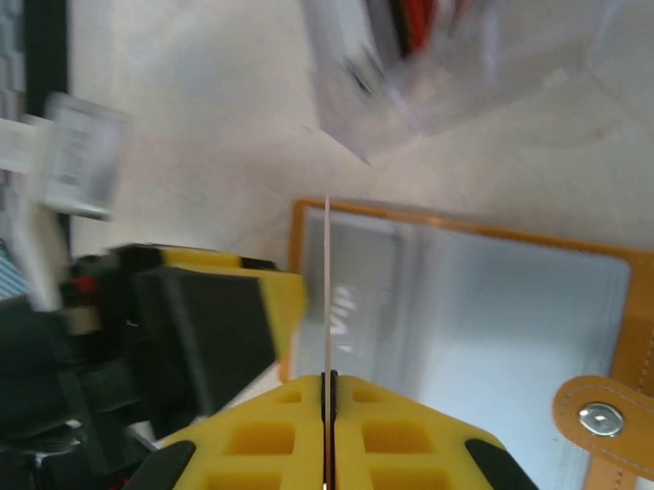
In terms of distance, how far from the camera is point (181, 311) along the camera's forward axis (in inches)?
5.79

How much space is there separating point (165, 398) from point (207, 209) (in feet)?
0.495

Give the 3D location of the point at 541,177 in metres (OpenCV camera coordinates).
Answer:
(0.075, -0.024, 0.137)

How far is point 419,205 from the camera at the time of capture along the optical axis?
0.169 metres

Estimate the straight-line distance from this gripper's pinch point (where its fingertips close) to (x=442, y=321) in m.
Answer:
0.082

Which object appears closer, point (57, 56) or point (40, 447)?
point (40, 447)

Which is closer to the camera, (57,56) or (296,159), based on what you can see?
(296,159)

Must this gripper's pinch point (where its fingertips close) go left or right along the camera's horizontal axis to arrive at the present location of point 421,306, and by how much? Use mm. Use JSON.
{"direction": "right", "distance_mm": 39}

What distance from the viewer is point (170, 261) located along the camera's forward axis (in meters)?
0.203

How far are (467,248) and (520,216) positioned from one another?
21 mm

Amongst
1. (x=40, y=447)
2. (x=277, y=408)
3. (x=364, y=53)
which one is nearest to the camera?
(x=277, y=408)

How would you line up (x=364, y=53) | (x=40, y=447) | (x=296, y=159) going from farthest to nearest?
(x=296, y=159), (x=40, y=447), (x=364, y=53)

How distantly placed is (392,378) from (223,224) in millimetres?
151

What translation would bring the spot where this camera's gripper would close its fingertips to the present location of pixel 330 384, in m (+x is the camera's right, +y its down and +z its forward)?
(0.000, -0.007, -0.012)

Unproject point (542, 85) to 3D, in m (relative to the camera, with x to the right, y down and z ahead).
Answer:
(0.074, -0.055, 0.134)

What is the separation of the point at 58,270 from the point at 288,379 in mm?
133

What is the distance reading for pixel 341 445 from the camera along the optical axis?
62 millimetres

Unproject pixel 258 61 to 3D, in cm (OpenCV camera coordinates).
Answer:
(-3.7, -10.7, 23.1)

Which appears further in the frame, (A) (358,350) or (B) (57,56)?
(B) (57,56)

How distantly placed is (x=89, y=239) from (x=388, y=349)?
40.2cm

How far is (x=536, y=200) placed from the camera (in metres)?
0.138

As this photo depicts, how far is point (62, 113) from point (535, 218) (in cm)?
17.2

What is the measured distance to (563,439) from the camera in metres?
0.132

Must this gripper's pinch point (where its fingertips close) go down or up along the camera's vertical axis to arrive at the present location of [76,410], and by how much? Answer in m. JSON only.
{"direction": "down", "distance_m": 0.020}

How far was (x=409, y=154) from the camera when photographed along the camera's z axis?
17.0 cm

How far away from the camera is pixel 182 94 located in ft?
0.952

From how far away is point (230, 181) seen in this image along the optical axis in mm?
258
